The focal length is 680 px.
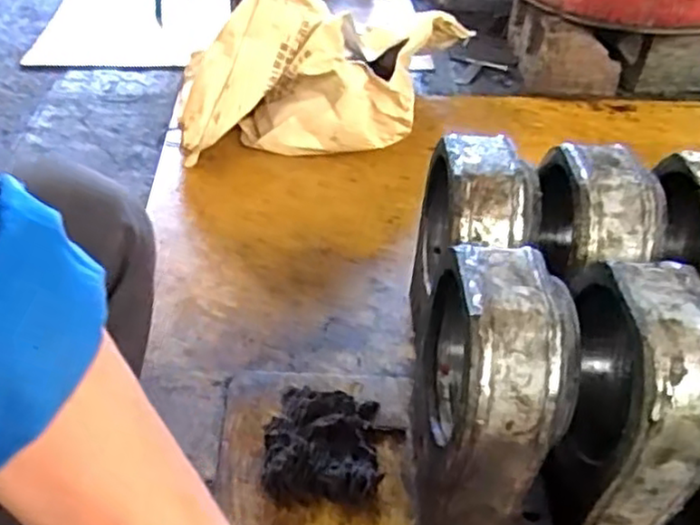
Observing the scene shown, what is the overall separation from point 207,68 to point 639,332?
40.54 inches

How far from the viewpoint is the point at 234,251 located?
120.1 cm

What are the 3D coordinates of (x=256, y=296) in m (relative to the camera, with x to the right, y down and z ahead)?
(-0.155, 0.057, 1.105)

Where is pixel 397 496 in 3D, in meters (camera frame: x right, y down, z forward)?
(0.057, 0.290, 0.830)

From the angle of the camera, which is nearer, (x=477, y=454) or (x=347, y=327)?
(x=477, y=454)

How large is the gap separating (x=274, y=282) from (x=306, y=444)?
1.261ft

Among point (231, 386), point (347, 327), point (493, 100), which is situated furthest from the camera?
point (493, 100)

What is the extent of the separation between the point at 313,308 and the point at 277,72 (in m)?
0.583

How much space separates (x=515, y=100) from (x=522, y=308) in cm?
120.3

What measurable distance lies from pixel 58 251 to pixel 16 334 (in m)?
0.042

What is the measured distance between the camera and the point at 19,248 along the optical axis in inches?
11.26

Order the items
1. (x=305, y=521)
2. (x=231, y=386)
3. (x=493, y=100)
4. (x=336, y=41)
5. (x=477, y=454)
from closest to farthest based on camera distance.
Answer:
(x=477, y=454) → (x=305, y=521) → (x=231, y=386) → (x=336, y=41) → (x=493, y=100)

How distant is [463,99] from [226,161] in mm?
640

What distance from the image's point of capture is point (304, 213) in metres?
1.340

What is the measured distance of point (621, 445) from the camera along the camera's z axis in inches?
25.22

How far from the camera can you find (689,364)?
62.0cm

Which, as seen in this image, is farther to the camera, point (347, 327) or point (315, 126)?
point (315, 126)

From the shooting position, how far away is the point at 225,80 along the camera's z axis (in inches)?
53.38

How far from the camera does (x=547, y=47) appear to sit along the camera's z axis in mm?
1719

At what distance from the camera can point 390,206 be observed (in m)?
1.354

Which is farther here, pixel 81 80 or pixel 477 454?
pixel 81 80

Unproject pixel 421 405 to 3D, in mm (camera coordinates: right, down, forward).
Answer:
(87, 179, 844)

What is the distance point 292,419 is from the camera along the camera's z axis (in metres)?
0.849
